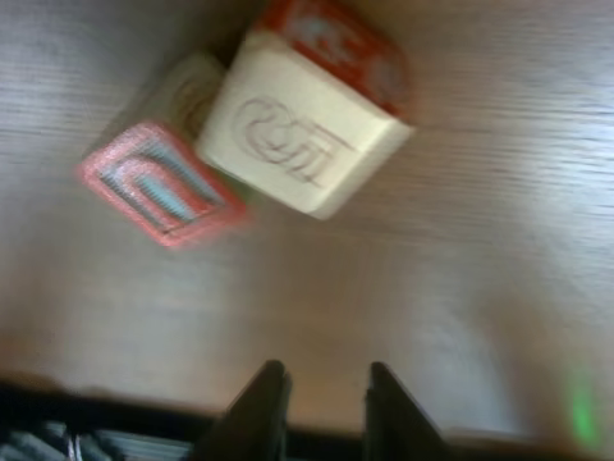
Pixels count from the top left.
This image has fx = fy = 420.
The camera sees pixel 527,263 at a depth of 13.4 cm.
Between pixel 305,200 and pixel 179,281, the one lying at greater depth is pixel 179,281.
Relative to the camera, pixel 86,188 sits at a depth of 14.4 cm.
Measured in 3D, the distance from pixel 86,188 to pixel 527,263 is 15.1 cm.
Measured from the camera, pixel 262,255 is 15.4 cm away.
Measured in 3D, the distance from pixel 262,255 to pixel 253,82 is 9.0 cm.
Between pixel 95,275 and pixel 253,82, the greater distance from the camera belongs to pixel 95,275.
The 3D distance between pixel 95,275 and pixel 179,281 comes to 3.9 cm.
